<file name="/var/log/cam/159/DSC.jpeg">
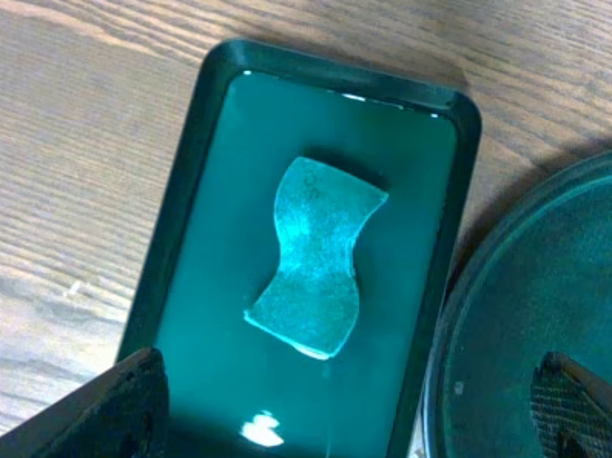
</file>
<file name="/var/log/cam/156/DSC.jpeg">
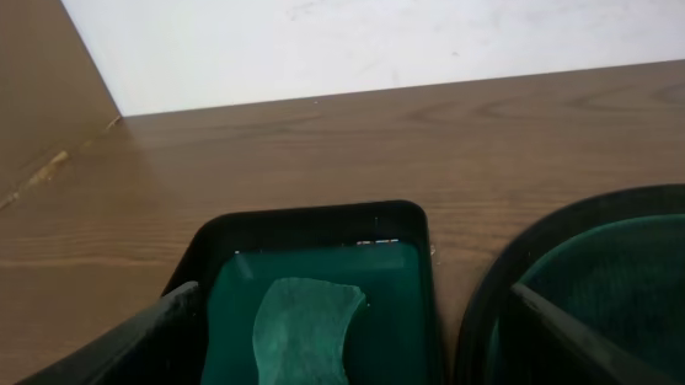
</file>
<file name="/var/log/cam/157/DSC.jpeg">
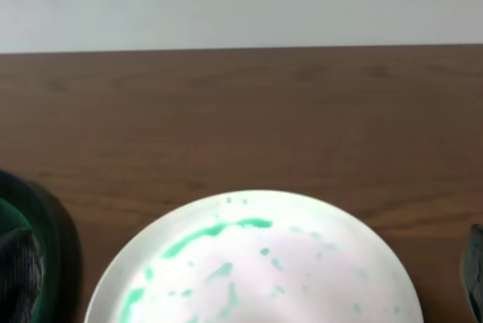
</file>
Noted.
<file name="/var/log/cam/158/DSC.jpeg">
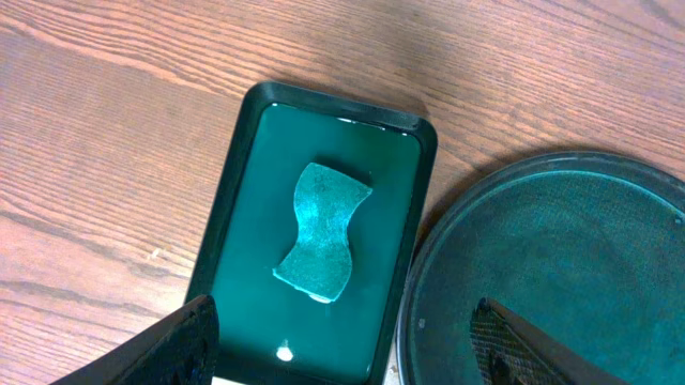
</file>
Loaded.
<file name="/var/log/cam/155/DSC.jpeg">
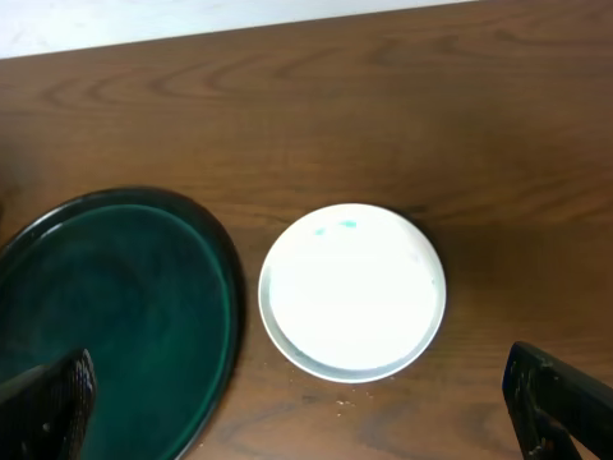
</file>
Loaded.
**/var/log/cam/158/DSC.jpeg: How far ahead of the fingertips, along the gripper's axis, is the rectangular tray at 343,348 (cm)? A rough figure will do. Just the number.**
17

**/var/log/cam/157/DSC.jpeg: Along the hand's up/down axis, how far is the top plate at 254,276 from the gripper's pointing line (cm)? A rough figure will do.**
14 down

